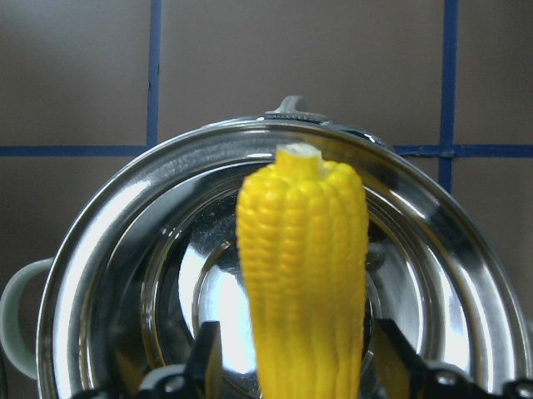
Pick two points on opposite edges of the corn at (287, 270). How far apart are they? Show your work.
True span ~ 5.1 cm
Opposite edges: (242, 270), (364, 270)
Apparent span = 364 - 242 = 122 px
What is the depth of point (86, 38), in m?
0.349
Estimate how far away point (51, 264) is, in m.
0.219
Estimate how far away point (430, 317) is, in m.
0.213
